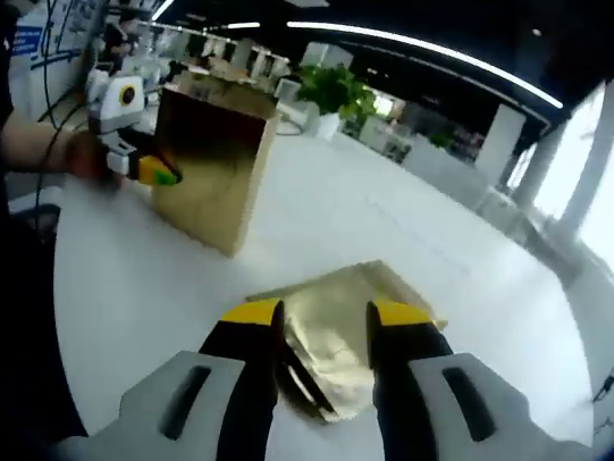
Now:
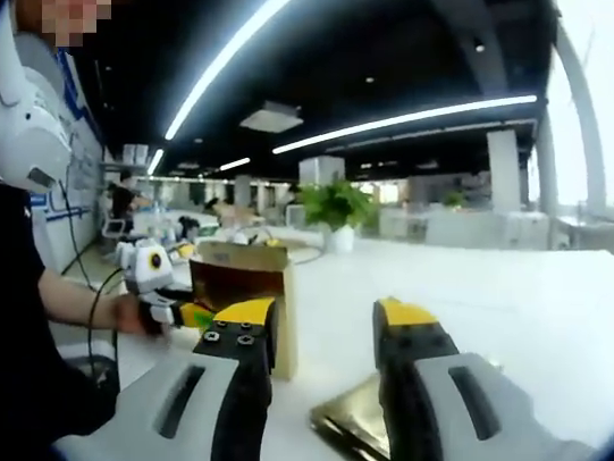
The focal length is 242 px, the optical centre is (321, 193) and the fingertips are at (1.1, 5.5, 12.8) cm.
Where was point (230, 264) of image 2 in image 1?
[208, 100]
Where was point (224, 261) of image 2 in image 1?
[202, 96]
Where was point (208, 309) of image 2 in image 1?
[168, 166]
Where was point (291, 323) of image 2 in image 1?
[253, 190]
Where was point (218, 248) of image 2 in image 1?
[200, 81]
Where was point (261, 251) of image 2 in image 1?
[247, 94]
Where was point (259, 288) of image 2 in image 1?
[232, 135]
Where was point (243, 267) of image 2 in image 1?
[221, 105]
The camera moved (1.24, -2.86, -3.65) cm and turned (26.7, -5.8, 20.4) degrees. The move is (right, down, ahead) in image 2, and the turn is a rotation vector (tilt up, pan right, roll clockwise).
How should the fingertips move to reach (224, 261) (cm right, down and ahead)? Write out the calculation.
In image 1: (202, 96)
Lens distortion: too large to triangulate
Depth by eye ≈ 25.6 cm
Right of the camera ≈ -11.3 cm
Down from the camera ≈ 7.9 cm
From the fingertips = (right, down, depth) − fingertips = (-11.3, 7.9, 25.6) − (1.1, 5.5, 12.8) = (-12.4, 2.4, 12.8) cm
Between the fingers? no
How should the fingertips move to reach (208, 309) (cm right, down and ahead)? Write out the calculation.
In image 1: (168, 166)
Lens distortion: too large to triangulate
Depth by eye ≈ 23.5 cm
Right of the camera ≈ -13.2 cm
Down from the camera ≈ 13.5 cm
From the fingertips = (right, down, depth) − fingertips = (-13.2, 13.5, 23.5) − (1.1, 5.5, 12.8) = (-14.3, 8.0, 10.7) cm
Between the fingers? no
